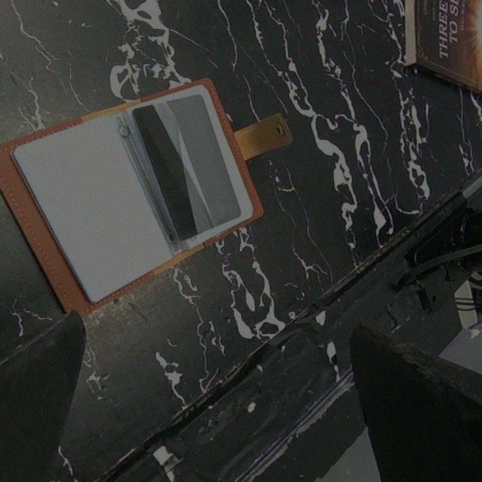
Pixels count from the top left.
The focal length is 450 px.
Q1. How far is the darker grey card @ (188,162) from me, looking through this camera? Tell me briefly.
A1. Maybe 288 millimetres.

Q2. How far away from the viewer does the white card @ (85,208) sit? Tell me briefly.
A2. It's 257 millimetres away.

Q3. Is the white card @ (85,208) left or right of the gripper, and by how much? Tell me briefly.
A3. That's 76 millimetres to the left.

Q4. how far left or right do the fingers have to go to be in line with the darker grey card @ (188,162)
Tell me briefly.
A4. Approximately 20 millimetres to the left.

